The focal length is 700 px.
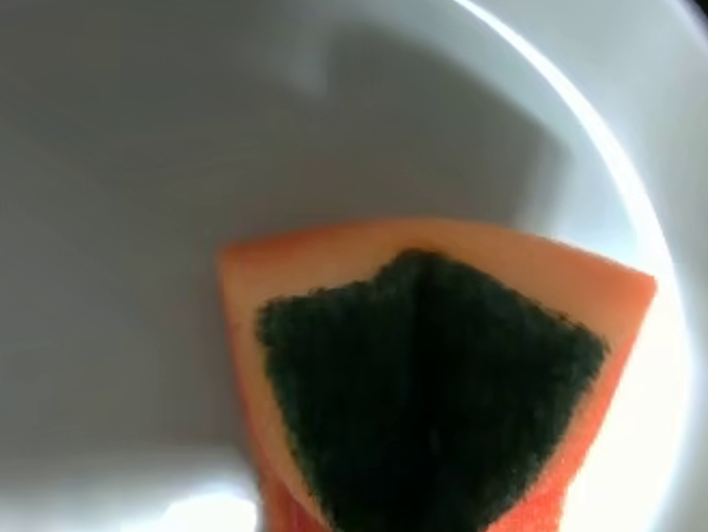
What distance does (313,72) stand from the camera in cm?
10.3

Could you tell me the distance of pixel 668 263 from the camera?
0.13 m

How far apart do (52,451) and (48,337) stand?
0.02 m

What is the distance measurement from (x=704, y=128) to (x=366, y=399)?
8.3cm

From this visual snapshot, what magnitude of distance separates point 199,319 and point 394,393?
1.31 inches

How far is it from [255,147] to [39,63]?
2.9 cm

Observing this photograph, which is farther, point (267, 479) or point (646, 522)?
point (646, 522)

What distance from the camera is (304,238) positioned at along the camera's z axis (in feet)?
0.33

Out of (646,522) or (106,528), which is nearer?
(106,528)

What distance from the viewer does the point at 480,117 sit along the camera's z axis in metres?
0.11

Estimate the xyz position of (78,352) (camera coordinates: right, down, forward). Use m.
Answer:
(-0.039, 0.012, 0.101)

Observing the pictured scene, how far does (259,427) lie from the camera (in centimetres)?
9.9

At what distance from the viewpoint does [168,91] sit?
9.8cm

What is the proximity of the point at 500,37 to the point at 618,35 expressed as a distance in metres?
0.02

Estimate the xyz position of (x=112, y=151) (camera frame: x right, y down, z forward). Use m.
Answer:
(-0.032, -0.015, 0.098)

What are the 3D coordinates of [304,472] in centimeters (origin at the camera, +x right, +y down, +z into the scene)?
(-0.6, 2.6, 8.6)

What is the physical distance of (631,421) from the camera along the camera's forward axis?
130 millimetres

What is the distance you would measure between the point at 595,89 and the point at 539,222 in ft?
0.08

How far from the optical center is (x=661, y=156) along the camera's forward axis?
122 mm

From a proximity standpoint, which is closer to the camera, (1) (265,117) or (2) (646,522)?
(1) (265,117)

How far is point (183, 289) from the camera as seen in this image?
10.3 centimetres
